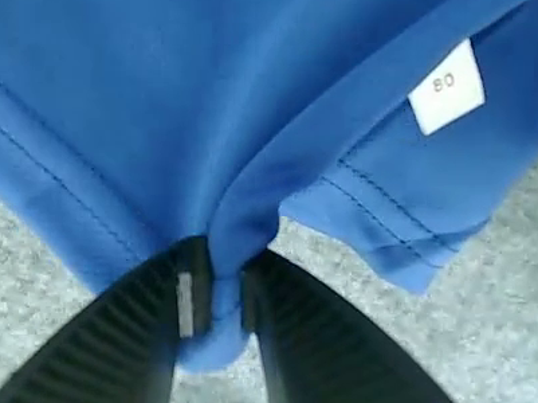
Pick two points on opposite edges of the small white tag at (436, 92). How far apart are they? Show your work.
True size: about 1.8 cm
Opposite edges: (412, 107), (478, 69)
Size in the image = sqrt((478 - 412)^2 + (107 - 69)^2) = 76 px
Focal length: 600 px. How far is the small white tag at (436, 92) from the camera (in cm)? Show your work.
Depth = focal length * true size / size in the image = 600 * 1.8 / 76 = 14.2 cm
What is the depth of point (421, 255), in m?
0.16
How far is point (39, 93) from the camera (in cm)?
14.0
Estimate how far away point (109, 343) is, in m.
0.10
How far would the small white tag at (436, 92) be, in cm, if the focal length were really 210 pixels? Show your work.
Depth = focal length * true size / size in the image = 210 * 1.8 / 76 = 5.0 cm
